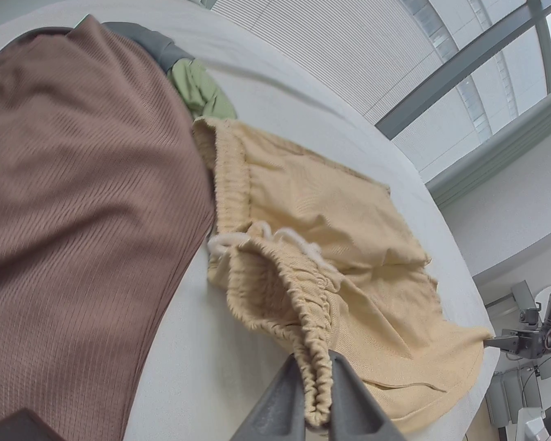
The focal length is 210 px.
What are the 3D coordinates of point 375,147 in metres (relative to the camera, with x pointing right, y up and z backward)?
(0.388, 0.301, -0.766)

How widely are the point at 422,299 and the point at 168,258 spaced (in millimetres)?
383

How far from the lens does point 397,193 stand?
576 mm

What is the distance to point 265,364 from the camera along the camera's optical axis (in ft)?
0.44

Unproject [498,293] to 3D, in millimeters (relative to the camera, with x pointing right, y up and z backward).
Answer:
(2330, -720, -1370)

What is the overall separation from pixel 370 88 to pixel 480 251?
1657mm

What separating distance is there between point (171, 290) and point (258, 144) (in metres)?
0.17

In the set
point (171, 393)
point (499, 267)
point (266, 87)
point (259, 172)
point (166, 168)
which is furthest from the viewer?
point (499, 267)

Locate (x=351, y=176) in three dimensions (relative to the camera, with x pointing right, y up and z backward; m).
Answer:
(0.151, 0.091, -0.406)

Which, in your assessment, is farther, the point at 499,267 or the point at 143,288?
the point at 499,267

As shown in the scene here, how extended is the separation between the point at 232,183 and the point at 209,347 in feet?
0.41

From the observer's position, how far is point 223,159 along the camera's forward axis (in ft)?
0.58

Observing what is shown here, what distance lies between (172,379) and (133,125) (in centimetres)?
17.1

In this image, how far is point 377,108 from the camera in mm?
1253

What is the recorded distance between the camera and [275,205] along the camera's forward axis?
0.18 metres

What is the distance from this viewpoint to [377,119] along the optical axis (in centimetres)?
132.2

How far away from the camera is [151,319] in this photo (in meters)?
0.11

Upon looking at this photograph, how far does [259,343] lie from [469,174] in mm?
2116

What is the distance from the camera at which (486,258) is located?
1261 millimetres

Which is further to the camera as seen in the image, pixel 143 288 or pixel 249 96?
pixel 249 96

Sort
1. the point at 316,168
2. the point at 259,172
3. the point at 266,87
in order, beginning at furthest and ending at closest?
the point at 266,87
the point at 316,168
the point at 259,172

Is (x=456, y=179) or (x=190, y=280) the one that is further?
(x=456, y=179)

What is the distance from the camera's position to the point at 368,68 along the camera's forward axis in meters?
1.04
